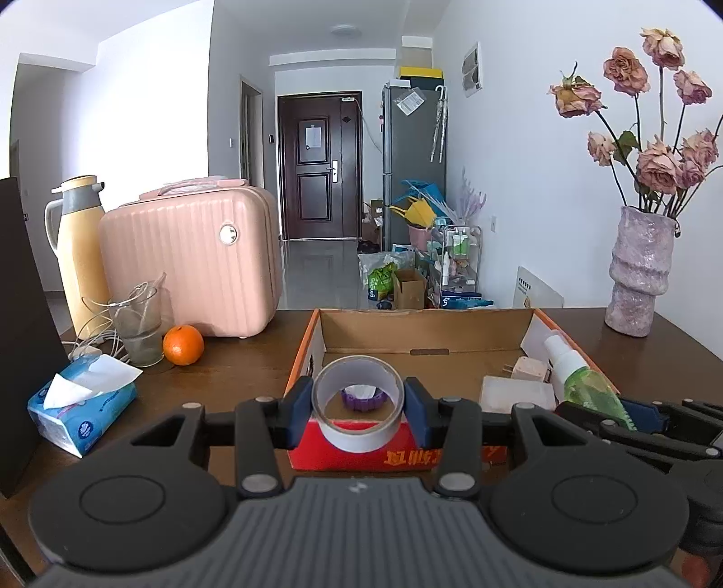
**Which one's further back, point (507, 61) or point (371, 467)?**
point (507, 61)

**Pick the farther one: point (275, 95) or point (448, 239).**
point (275, 95)

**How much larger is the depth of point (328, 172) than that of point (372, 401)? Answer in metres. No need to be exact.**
4.1 m

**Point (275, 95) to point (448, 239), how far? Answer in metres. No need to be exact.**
3.7 m

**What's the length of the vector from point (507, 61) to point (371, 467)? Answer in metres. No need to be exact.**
1.9 m

